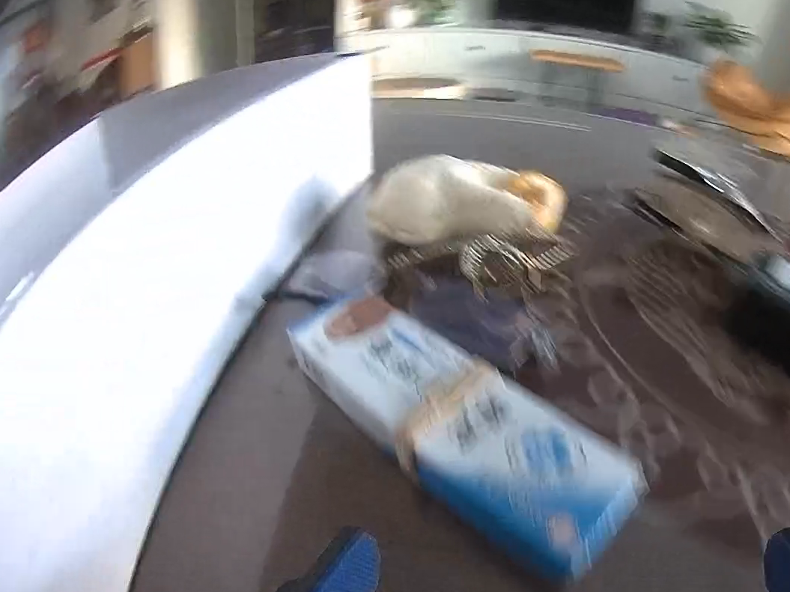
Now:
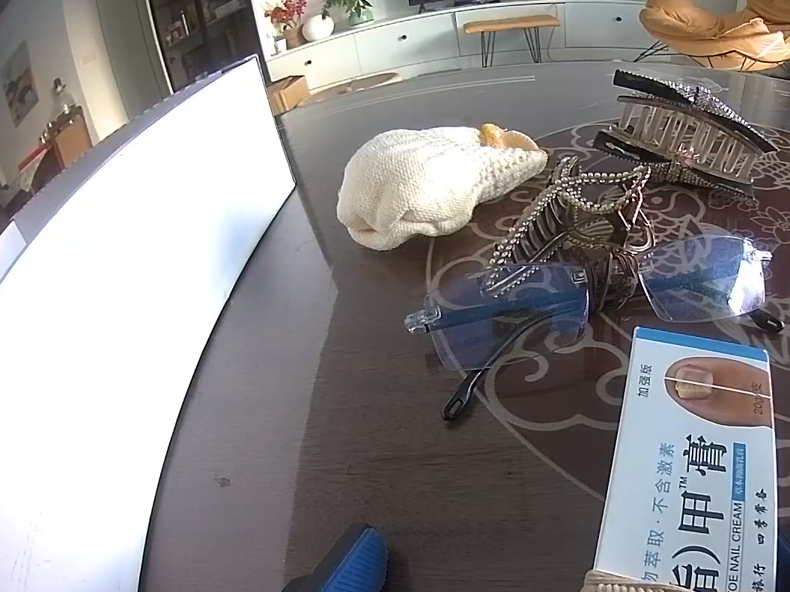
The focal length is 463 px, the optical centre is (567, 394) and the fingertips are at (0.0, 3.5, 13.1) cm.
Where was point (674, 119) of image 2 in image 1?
[696, 199]
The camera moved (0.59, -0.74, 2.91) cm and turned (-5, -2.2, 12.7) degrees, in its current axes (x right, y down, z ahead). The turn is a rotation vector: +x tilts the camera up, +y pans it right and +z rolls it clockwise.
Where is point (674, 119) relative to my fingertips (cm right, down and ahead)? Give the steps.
In image 1: (696, 199)
Lens distortion: too large to triangulate
Estimated depth: about 17.8 cm
Right of the camera: about 4.8 cm
Down from the camera: about -12.4 cm
Offset = (right, down, depth) - fingertips = (4.8, -12.4, 17.8) - (0.0, 3.5, 13.1) = (4.8, -15.9, 4.7) cm
Between the fingers? no
